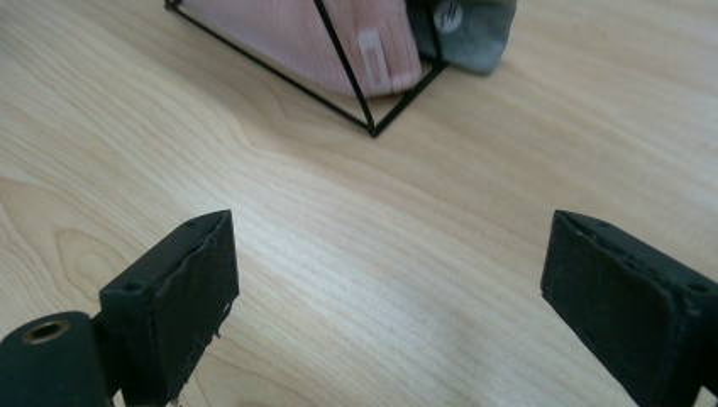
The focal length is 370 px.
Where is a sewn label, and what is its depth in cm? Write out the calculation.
Position in the image: (370, 41)
Edge pixels: (367, 31), (382, 92)
Size in the image = √((382 - 367)² + (92 - 31)²) = 63 px
True size ≈ 3.2 cm
Distance from the camera = focal length · true size / size in the image = 370 · 3.2 / 63 = 18.8 cm
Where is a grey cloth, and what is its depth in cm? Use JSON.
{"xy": [471, 21], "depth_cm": 20.0}
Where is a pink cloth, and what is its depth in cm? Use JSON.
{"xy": [278, 26], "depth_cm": 20.0}
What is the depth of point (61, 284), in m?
0.167
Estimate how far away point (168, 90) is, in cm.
22.2
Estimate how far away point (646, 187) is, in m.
0.176
